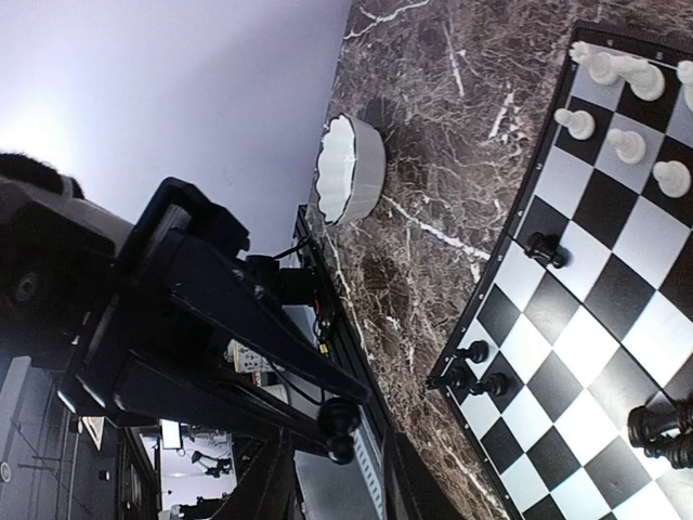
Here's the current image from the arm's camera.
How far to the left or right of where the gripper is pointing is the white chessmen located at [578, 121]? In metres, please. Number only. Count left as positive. -0.124
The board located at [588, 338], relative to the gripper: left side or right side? right
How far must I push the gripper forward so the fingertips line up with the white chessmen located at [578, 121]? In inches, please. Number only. 4.2
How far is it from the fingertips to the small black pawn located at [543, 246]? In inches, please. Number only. 6.3
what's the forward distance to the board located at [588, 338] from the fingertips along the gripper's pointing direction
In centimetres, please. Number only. 6.4
